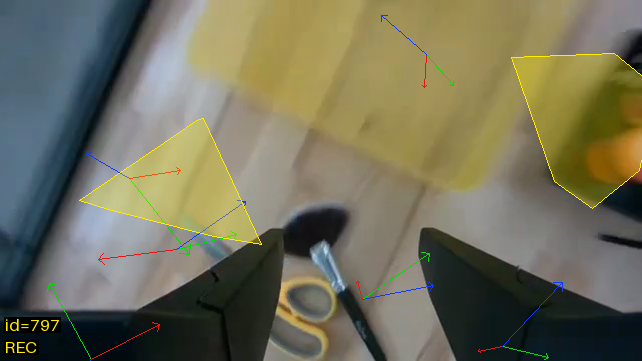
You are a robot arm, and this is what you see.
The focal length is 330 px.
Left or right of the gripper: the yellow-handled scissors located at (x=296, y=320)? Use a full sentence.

In this image, the yellow-handled scissors located at (x=296, y=320) sit on the gripper's left.

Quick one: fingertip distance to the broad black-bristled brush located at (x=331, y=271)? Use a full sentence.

The separation between the fingertips and the broad black-bristled brush located at (x=331, y=271) measures 19.3 cm.

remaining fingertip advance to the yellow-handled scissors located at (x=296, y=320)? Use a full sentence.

The axial distance from the jaws to the yellow-handled scissors located at (x=296, y=320) is 13.6 cm.

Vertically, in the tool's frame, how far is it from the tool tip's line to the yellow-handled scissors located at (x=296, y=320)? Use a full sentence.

To line the gripper up with the yellow-handled scissors located at (x=296, y=320) in its own frame, it must move 16.1 cm down.

